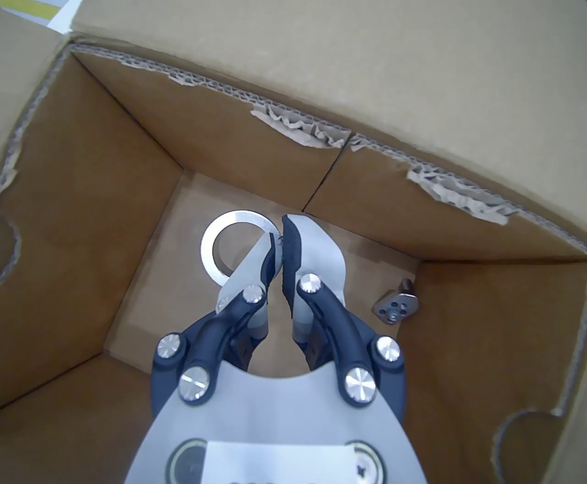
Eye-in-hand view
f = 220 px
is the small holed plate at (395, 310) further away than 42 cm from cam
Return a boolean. False
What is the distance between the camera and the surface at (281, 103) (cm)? 9.2
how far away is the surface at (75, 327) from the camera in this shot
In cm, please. 16.9
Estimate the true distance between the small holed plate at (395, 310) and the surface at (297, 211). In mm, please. 146
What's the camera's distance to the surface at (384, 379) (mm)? 62
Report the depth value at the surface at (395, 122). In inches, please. 3.4
